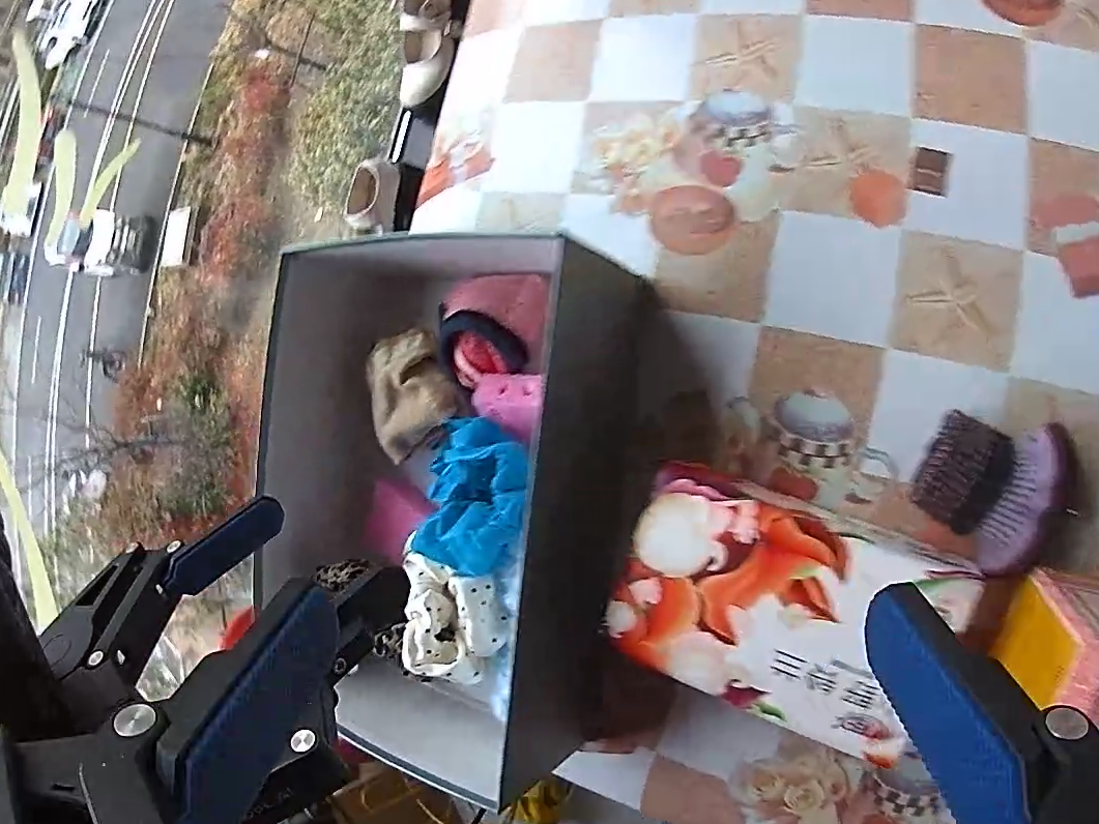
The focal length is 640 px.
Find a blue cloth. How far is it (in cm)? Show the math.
Position in the image: (478, 490)
Edge pixels: (456, 573), (494, 423)
Span in the image = sqrt((494 - 456)**2 + (573 - 423)**2) = 155 px
Real span ~ 8.4 cm
Depth = focal length * real span / span in the image = 640 * 8.4 / 155 = 34.7 cm
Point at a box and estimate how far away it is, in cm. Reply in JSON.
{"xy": [345, 294], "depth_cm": 40.3}
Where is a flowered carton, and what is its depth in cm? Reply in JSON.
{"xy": [743, 597], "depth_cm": 25.4}
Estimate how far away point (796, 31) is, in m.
0.310
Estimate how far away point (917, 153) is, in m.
0.282
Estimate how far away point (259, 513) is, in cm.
22.9
